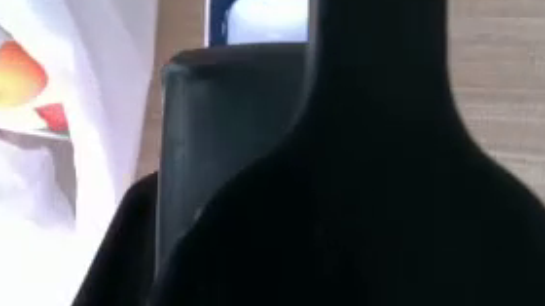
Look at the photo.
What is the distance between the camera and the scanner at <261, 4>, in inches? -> 13.2in
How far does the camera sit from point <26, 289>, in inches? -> 14.5in
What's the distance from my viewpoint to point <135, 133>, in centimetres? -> 39.1cm
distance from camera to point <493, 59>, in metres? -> 0.345m
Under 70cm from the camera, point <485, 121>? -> Yes
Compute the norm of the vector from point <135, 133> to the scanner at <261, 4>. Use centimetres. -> 11.4cm
